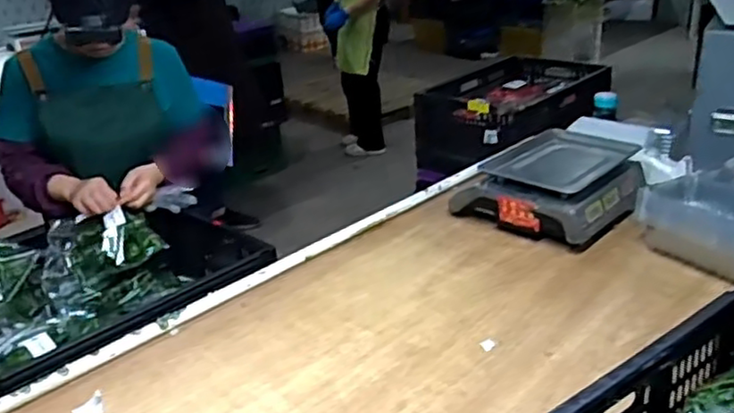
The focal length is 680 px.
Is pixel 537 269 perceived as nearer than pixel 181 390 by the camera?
No

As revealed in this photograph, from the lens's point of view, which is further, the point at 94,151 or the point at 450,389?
the point at 94,151

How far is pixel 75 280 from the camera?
139.6cm

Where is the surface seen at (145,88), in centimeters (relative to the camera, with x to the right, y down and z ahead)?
(-51.4, -27.3, 157.2)

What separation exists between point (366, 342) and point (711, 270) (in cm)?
68.6

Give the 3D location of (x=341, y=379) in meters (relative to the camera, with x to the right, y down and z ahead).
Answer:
(-0.040, 0.273, 1.068)

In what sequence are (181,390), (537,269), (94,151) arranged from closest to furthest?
(181,390) → (537,269) → (94,151)

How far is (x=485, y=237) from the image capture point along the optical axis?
1.51 meters

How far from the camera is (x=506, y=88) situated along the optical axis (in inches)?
103.64

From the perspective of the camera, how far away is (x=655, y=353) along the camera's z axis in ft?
2.48

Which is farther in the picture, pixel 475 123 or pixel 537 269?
pixel 475 123

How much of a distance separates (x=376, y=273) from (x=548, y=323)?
0.36m

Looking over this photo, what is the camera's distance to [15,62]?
1.51m

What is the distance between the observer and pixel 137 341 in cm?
116.4

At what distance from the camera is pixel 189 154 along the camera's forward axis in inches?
70.24

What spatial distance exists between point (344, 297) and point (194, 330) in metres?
0.28

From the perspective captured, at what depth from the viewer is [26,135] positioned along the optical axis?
5.027 feet

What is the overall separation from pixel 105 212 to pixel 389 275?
24.23 inches

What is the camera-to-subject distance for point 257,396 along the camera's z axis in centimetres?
105.8

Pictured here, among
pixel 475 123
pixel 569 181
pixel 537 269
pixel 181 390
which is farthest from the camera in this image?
pixel 475 123

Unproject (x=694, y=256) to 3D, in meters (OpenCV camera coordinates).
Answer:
(0.638, 0.097, 1.319)

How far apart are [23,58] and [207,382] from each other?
91.6cm

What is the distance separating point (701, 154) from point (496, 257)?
1001 mm
